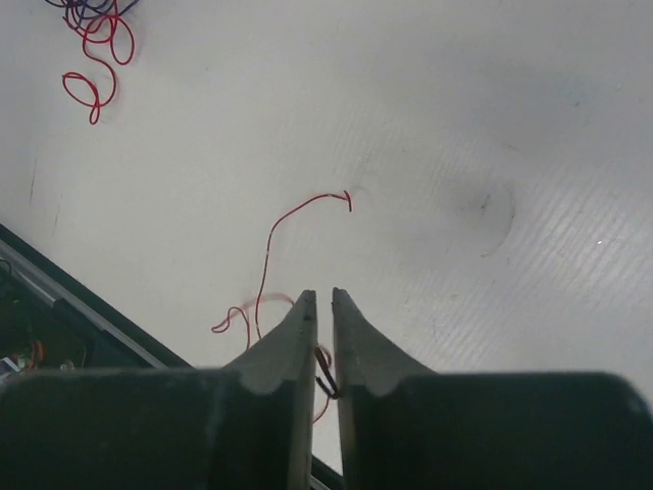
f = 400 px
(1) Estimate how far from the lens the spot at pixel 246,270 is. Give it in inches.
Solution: 12.2 inches
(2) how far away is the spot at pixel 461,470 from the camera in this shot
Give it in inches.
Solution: 1.2 inches
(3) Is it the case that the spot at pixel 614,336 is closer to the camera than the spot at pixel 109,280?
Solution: Yes
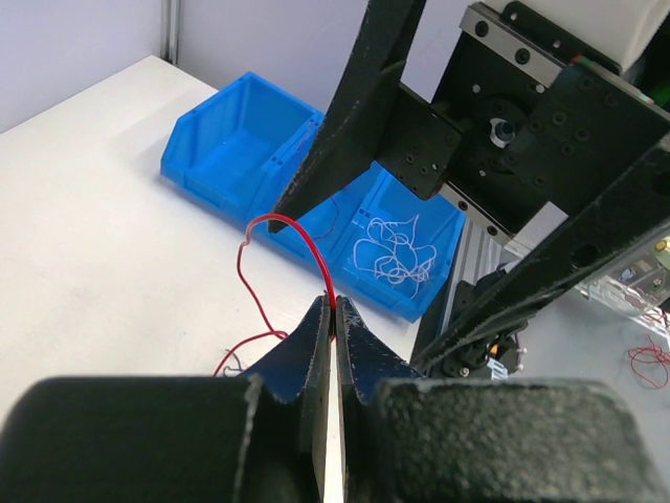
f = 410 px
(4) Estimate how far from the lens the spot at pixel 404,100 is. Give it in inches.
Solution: 7.8 inches
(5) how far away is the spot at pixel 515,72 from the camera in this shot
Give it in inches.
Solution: 6.8 inches
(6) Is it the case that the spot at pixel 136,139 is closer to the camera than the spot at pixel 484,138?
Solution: No
